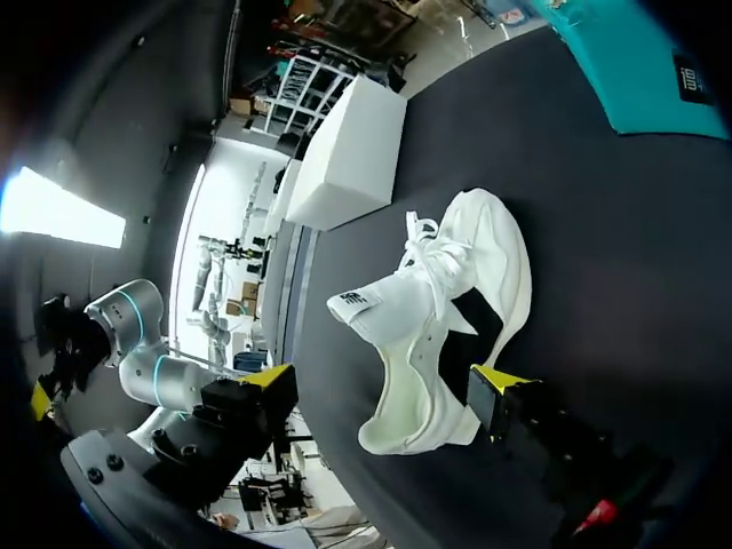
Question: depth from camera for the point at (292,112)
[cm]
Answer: 331

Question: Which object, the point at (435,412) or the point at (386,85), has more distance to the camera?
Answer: point at (386,85)

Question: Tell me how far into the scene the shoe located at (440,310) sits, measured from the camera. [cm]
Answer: 18

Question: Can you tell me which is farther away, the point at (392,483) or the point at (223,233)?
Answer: point at (223,233)

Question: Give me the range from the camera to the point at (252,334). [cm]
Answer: 386

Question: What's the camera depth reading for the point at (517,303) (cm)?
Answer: 20

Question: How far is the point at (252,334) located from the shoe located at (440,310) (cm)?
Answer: 451

